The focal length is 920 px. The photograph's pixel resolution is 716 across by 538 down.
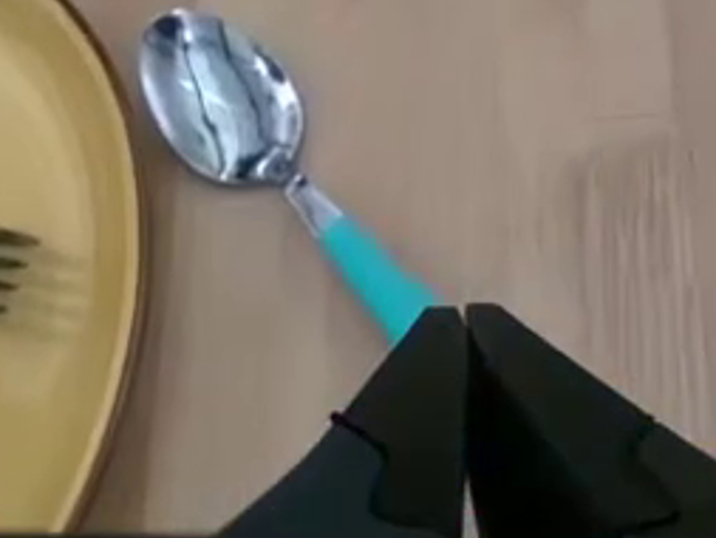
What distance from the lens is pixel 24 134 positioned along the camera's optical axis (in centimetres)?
26.2

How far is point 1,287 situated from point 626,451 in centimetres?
22.2

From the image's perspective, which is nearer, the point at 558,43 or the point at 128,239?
the point at 128,239

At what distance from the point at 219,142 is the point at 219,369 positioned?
0.06m

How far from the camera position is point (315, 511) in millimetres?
62

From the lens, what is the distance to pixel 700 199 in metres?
0.23

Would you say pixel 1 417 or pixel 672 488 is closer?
pixel 672 488

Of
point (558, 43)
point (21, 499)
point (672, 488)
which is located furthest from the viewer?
point (558, 43)

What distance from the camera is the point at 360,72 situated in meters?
0.27

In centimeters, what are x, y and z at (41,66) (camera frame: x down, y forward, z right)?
(-5.9, 26.2, -9.2)

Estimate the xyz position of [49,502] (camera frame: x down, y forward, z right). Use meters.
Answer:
(0.054, 0.220, -0.072)

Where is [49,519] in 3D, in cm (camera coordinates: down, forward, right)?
(5.8, 21.9, -7.2)

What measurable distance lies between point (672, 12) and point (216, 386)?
16.3 cm

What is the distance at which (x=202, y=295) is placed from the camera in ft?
0.83

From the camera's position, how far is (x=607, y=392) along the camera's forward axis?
8.1cm

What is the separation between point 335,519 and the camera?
0.199 ft

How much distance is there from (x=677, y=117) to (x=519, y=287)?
6.3 centimetres

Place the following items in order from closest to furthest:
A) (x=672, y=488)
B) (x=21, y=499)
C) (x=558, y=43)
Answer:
(x=672, y=488) → (x=21, y=499) → (x=558, y=43)

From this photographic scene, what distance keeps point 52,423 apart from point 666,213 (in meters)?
0.16

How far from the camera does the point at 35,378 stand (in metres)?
0.24

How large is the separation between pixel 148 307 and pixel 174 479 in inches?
1.86

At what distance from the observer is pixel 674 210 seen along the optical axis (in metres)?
0.23

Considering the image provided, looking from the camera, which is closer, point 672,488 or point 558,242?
point 672,488
